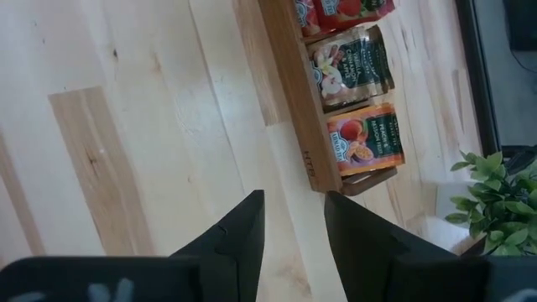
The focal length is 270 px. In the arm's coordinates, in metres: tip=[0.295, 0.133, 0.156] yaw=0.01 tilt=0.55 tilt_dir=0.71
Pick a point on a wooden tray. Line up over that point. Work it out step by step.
Wooden tray: pixel (327, 175)
Spot straight below the gripper: (205, 169)
Gap right in the image ≈ 0.121 m
Gap up in the image ≈ -0.008 m
Image right, in the arm's axes = (cos(yaw), sin(yaw)) = (cos(0.01), sin(0.01)) = (1.000, 0.010)
Image up, in the arm's axes = (-sin(yaw), cos(yaw)) = (-0.010, 1.000)
Move = gap right · image right + gap up · image up = 0.121 · (1.000, 0.010) + (-0.008) · (-0.010, 1.000) = (0.121, -0.007) m
Goal = tip + move = (0.295, 0.133) + (0.121, -0.007) = (0.416, 0.126) m
Distance to move = √(0.121² + (-0.007)²) = 0.121 m
Lined up already (within 0.02 m)? 0.121 ≥ 0.02, so no
